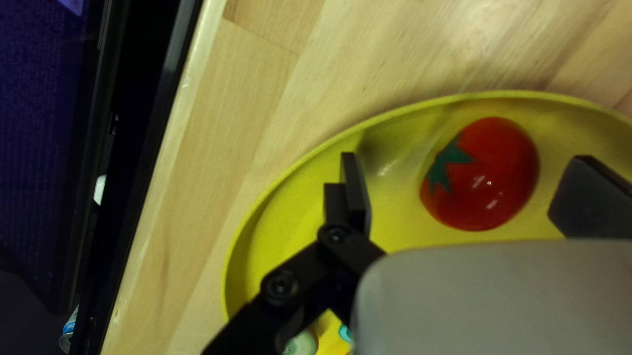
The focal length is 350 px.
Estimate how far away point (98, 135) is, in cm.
14.7
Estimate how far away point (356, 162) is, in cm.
13.2
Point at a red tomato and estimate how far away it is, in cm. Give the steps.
Pixel: (483, 174)
Endpoints: (440, 221), (526, 133)
Apparent size = sqrt((526 - 440)^2 + (221 - 133)^2) = 123 px
True size ≈ 5.4 cm
Depth = focal length * true size / apparent size = 350 * 5.4 / 123 = 15.4 cm
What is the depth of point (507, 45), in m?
0.148
